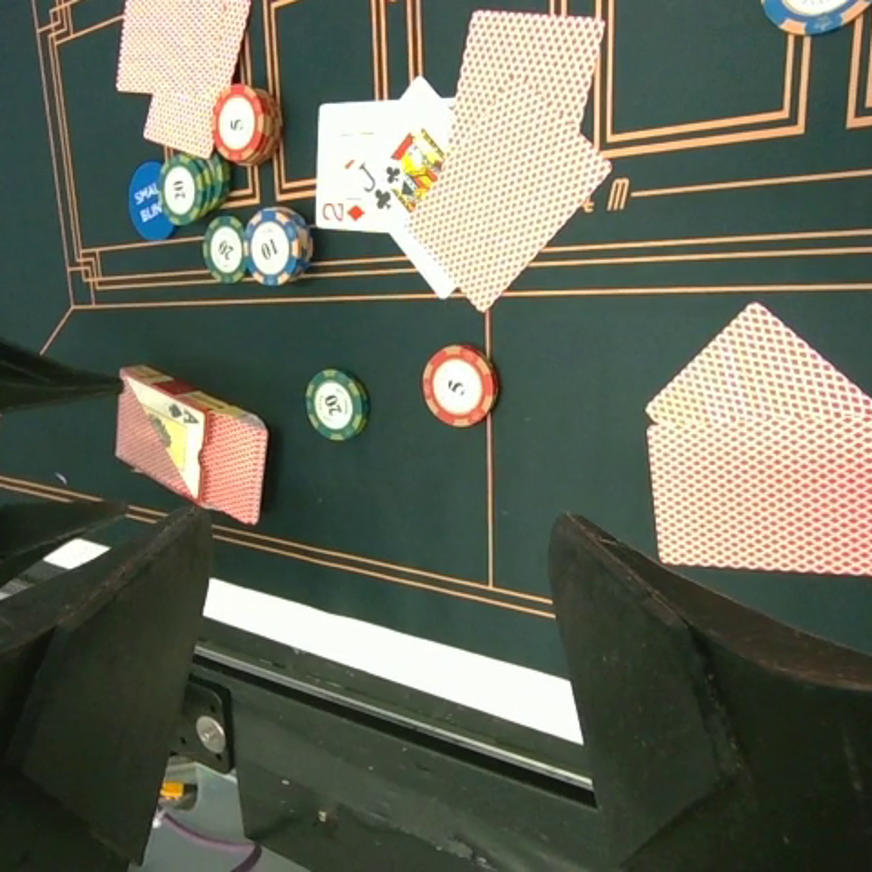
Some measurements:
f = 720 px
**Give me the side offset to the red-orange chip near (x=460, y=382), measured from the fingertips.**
It comes to 36 millimetres to the right.

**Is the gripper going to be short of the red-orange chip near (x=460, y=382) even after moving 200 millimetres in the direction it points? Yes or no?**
No

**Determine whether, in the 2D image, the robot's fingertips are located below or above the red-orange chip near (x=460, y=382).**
The robot's fingertips appear below the red-orange chip near (x=460, y=382) in the 2D image.

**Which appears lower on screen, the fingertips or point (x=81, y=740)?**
In the photo, point (x=81, y=740) appears lower than the fingertips.

